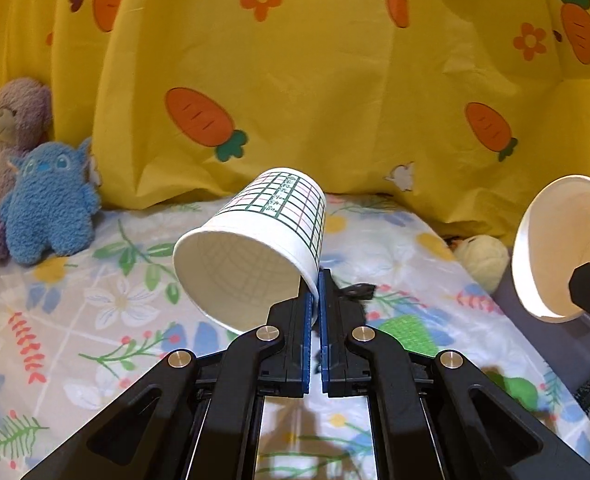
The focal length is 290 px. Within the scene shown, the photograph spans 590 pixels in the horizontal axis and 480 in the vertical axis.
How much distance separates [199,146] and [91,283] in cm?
29.0

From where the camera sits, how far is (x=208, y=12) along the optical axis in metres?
0.319

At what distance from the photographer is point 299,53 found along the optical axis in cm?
33.3

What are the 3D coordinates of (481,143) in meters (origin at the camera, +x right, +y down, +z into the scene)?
(0.388, -0.192, 0.467)

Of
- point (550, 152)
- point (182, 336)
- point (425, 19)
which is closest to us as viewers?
point (182, 336)

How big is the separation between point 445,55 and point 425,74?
7.6 cm

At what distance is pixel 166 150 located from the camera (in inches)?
16.58

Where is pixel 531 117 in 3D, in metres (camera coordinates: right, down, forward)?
(0.514, -0.252, 0.408)

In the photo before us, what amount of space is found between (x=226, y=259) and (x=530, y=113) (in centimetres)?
65.9

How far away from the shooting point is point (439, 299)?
1.078ft

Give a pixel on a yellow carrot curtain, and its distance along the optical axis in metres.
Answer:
(319, 54), 0.323 metres

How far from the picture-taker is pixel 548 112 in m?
0.386

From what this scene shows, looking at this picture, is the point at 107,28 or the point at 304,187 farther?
the point at 107,28

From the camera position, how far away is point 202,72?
378 mm

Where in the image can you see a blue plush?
(48, 211)

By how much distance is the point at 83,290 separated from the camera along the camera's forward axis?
0.288 metres

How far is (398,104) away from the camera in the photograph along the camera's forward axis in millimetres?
350

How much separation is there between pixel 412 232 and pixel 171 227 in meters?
0.386

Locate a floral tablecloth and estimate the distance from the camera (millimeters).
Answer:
(87,332), 242 millimeters

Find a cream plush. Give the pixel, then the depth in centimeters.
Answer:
(481, 260), 43.1 centimeters

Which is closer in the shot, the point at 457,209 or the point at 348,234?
the point at 348,234
